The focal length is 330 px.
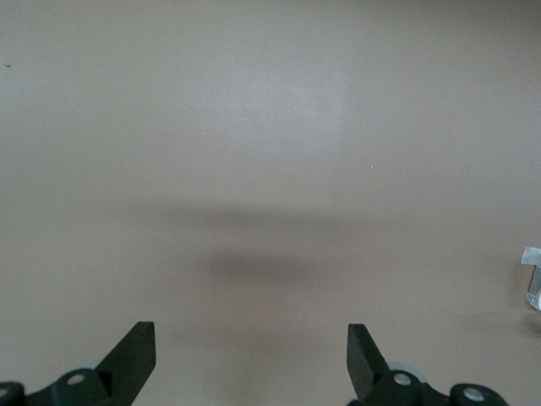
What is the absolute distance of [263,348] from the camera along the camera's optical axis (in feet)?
1.921

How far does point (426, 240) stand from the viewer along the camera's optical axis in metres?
0.555

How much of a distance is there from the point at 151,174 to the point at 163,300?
0.219 m

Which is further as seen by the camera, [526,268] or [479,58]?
[526,268]

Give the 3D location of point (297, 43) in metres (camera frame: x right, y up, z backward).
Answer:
(0.037, 0.251, -0.502)

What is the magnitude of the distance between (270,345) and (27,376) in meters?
0.444

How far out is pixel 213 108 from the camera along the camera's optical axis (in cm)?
51.6

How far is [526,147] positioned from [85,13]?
0.726 metres

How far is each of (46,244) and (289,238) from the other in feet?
1.348

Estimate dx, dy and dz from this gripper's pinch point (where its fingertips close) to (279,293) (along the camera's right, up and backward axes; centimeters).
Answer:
(2.1, -8.7, -40.4)

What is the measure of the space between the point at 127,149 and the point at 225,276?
26.4 centimetres

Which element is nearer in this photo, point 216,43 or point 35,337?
point 216,43

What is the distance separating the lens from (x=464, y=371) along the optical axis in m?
0.596

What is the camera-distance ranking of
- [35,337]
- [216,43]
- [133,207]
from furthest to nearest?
[35,337]
[133,207]
[216,43]

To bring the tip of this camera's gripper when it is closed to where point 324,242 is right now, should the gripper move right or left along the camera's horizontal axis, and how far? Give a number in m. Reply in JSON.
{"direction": "right", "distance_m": 0.096}

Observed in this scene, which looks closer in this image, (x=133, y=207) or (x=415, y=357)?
(x=133, y=207)

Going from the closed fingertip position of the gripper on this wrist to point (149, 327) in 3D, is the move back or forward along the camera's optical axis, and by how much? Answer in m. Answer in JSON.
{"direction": "back", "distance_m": 0.019}

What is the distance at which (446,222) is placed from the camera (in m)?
0.551

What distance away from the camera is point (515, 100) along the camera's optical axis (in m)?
0.518

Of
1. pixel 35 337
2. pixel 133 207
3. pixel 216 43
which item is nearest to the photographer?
pixel 216 43

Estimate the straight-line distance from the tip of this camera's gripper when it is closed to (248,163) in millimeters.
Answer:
391

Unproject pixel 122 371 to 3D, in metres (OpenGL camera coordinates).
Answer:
(-0.055, -0.061, -0.119)

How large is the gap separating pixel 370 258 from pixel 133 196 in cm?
41.0

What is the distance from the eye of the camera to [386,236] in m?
0.553

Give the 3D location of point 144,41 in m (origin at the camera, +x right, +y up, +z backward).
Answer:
(-0.197, 0.253, -0.499)

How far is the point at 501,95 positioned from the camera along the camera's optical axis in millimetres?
517

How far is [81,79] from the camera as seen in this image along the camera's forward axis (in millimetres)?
507
